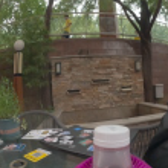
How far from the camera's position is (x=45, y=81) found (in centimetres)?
329.9

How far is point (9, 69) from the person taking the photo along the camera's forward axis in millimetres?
2810

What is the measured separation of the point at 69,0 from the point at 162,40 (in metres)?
3.152

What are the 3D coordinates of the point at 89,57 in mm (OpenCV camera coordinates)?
(125, -726, 3573)

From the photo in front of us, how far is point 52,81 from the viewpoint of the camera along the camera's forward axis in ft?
11.409

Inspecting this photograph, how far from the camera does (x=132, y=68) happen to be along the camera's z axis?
355.3 centimetres

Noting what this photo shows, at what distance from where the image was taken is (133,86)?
3.500 meters

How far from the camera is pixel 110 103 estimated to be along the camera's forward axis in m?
3.459

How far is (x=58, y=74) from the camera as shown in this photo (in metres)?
3.500

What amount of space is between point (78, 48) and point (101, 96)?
1474 millimetres

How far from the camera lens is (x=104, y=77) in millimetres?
3525

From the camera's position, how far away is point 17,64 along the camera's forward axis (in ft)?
8.399

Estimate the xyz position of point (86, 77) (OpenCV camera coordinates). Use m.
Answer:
(0.054, -0.183, 3.517)

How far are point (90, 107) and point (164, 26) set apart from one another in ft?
11.031

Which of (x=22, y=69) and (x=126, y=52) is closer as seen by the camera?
(x=22, y=69)

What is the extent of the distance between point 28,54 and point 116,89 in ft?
8.107

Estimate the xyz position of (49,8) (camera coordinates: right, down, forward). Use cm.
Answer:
(-111.1, -222.8, 334.8)

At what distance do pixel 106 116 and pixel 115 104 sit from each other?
409 mm

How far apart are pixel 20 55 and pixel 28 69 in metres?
0.471
